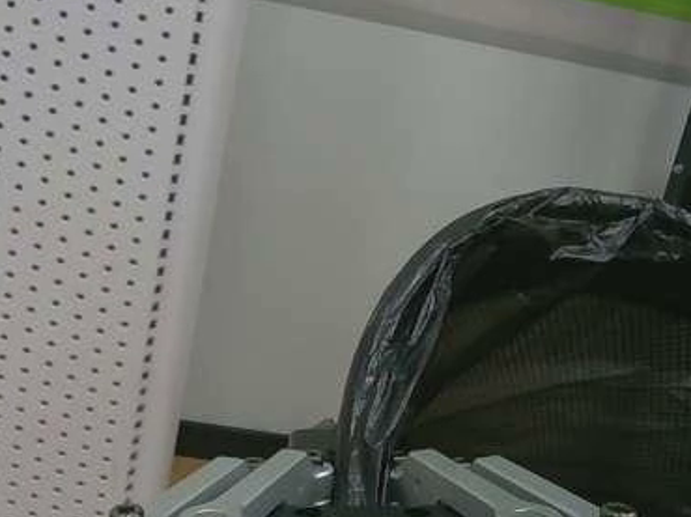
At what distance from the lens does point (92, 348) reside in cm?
52.9

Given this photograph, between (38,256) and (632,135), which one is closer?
(38,256)

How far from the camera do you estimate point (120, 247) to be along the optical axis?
0.515m

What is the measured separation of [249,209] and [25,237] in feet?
1.805

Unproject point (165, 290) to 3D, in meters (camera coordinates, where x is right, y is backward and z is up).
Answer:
(-0.132, -0.533, -0.023)

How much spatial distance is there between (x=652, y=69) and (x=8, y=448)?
0.962 meters

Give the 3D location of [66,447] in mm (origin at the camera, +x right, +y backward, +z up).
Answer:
(-212, -543, -143)

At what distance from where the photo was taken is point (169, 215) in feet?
1.712

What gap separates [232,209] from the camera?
1040 mm

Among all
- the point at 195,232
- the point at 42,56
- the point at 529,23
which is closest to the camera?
the point at 42,56

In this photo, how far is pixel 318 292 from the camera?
1.087 meters

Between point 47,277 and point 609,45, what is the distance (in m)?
0.852

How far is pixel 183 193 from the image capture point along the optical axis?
0.519m

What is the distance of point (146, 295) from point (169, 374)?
67 mm

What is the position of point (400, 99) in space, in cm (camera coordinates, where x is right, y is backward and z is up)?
(7.6, -103.4, 22.1)

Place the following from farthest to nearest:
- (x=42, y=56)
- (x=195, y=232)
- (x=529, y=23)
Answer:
(x=529, y=23) > (x=195, y=232) > (x=42, y=56)

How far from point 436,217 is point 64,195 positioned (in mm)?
659

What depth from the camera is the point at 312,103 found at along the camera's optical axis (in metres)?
1.020

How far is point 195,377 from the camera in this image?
1.093m

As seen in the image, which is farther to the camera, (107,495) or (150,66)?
(107,495)

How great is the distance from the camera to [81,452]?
0.545 meters

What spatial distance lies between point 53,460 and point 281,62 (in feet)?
2.083
